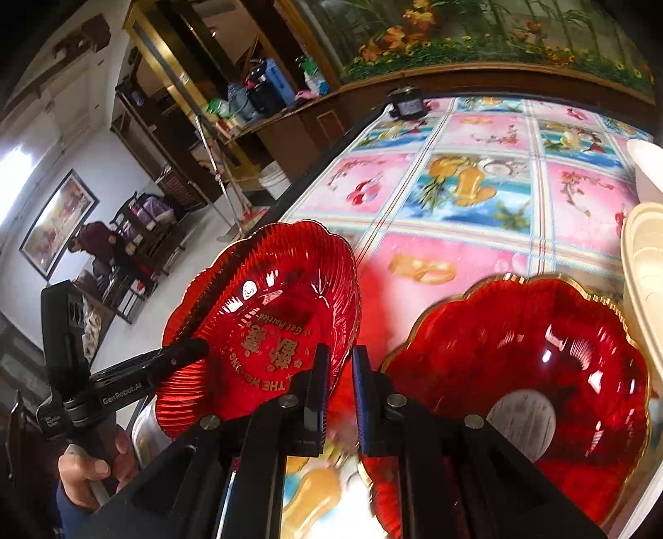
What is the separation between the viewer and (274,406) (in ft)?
0.25

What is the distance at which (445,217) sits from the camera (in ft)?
0.67

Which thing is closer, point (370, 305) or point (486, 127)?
point (370, 305)

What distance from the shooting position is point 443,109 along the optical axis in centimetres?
35.4

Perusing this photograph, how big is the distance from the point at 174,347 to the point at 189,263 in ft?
8.50

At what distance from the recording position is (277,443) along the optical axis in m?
0.06

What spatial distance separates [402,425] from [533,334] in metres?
0.11

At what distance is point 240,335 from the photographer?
22.0cm

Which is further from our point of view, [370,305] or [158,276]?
[158,276]

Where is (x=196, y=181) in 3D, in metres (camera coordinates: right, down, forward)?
(-1.973, -1.442, 2.931)

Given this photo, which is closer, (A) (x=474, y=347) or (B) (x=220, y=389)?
(A) (x=474, y=347)

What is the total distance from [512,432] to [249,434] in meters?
0.13

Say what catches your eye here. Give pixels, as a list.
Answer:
- white plate (647, 166)

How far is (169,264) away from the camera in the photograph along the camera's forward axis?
2.65m

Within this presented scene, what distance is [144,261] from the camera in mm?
2289

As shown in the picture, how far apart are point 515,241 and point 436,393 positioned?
127 mm

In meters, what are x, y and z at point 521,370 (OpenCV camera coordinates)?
(0.104, 0.049, 0.112)

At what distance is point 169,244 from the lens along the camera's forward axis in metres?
2.70
